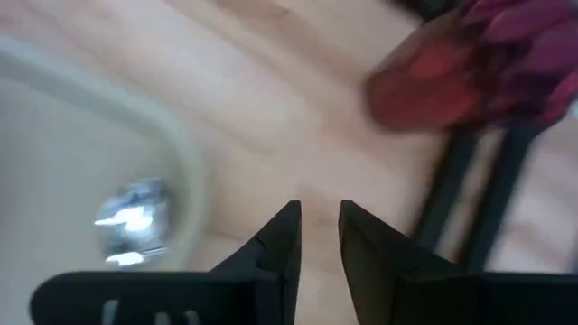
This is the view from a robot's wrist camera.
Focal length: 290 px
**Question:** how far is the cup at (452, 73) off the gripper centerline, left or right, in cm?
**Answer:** For the cup at (452, 73): 8.1 cm right.

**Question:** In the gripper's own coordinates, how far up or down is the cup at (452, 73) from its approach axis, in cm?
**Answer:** Move the gripper 4.7 cm up.

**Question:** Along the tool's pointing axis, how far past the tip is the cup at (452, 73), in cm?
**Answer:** About 7.8 cm.

